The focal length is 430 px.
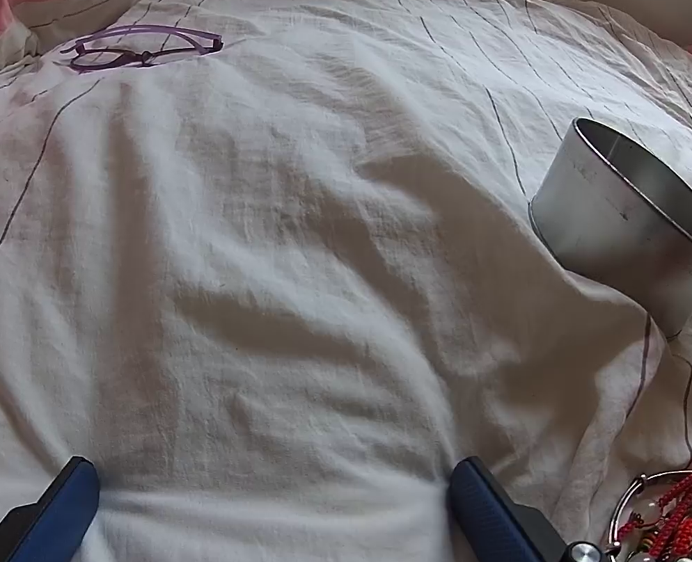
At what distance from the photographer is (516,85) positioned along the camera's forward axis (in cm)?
30.3

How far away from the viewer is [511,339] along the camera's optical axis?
0.401 ft

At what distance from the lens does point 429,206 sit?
5.58 inches

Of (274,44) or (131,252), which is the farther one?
(274,44)

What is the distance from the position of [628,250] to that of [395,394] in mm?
105

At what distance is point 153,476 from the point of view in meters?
0.088

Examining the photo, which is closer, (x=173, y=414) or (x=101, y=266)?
(x=173, y=414)

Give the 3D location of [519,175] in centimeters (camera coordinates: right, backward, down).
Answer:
(9.1, -20.7, -5.7)

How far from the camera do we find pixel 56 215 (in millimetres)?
129

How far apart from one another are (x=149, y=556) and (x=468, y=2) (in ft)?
2.319

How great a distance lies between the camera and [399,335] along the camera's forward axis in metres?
0.120

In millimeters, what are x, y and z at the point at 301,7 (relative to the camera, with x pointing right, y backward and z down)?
(-33, -387, -291)

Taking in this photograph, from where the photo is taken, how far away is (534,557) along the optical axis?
66 millimetres

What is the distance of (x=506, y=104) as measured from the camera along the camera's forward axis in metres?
0.255

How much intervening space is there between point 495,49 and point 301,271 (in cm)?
40.3

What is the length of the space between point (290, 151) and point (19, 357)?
118 mm

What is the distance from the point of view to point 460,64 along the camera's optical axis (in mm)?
310

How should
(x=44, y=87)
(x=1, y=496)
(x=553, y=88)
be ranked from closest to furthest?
1. (x=1, y=496)
2. (x=44, y=87)
3. (x=553, y=88)

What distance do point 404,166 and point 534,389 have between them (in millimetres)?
86

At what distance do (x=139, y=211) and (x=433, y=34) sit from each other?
36.9 centimetres

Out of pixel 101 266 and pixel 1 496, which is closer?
pixel 1 496

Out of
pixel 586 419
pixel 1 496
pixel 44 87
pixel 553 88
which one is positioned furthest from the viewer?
pixel 553 88

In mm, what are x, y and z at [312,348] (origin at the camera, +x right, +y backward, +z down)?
(-9, -112, 18)
